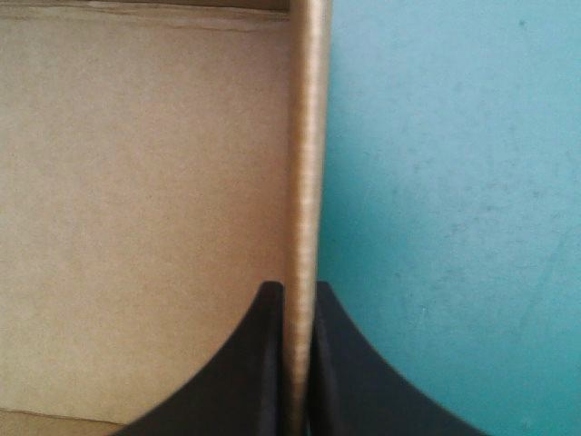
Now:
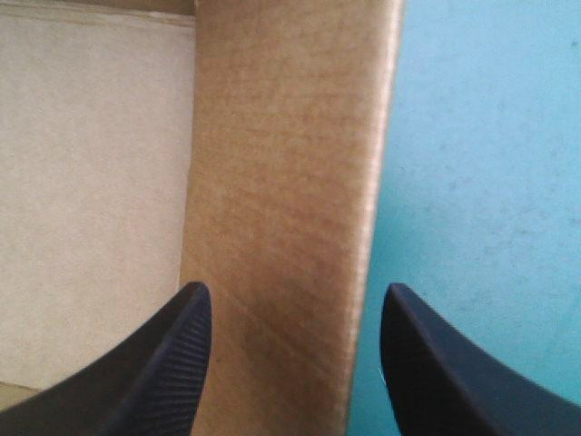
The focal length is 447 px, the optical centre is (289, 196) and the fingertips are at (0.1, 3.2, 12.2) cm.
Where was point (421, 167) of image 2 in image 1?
[385, 151]
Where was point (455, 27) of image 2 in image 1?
[408, 14]
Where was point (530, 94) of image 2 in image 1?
[485, 73]
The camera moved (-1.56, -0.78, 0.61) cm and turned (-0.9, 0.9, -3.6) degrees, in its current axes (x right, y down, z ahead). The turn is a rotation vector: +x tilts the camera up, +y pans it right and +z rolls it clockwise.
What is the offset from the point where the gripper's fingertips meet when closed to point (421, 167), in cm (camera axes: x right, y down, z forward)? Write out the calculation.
Match in image 1: (385, 151)
Lens distortion: small
Corrected for the turn = (385, 151) rotated by (0.9, -0.9, 3.6) degrees = (381, 150)
Parallax in x = 381 - 421 = -40 px
Pixels from centre = 381 - 289 = 92 px
Depth = (focal length · move right - pixels from centre · move ahead) / parallax = (447 · (-1.56) - 92 · 0.61) / (-40) = (-697.32 - 56.12) / (-40) = -753.44 / (-40) = 18.8 cm
Right of the camera = (x - centre x) · depth / focal length = (421 - 289) · 18.8 / 447 = 5.6 cm
Down from the camera = (y - centre y) · depth / focal length = (167 - 196) · 18.8 / 447 = -1.2 cm
From the fingertips = (right, down, depth) - fingertips = (5.6, -1.2, 18.8) - (0.1, 3.2, 12.2) = (5.5, -4.4, 6.6) cm
Would closing now pinch that exact spot? no
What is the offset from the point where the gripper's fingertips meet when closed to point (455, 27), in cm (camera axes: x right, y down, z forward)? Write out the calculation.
Match in image 1: (408, 14)
Lens distortion: small
Corrected for the turn = (408, 14) rotated by (0.9, -0.9, 3.6) degrees = (413, 14)
Parallax in x = 413 - 455 = -42 px
Pixels from centre = 413 - 289 = 124 px
Depth = (focal length · move right - pixels from centre · move ahead) / parallax = (447 · (-1.56) - 124 · 0.61) / (-42) = (-697.32 - 75.64) / (-42) = -772.96 / (-42) = 18.4 cm
Right of the camera = (x - centre x) · depth / focal length = (455 - 289) · 18.4 / 447 = 6.8 cm
Down from the camera = (y - centre y) · depth / focal length = (27 - 196) · 18.4 / 447 = -7.0 cm
From the fingertips = (right, down, depth) - fingertips = (6.8, -7.0, 18.4) - (0.1, 3.2, 12.2) = (6.7, -10.2, 6.2) cm
Would closing now pinch that exact spot? no
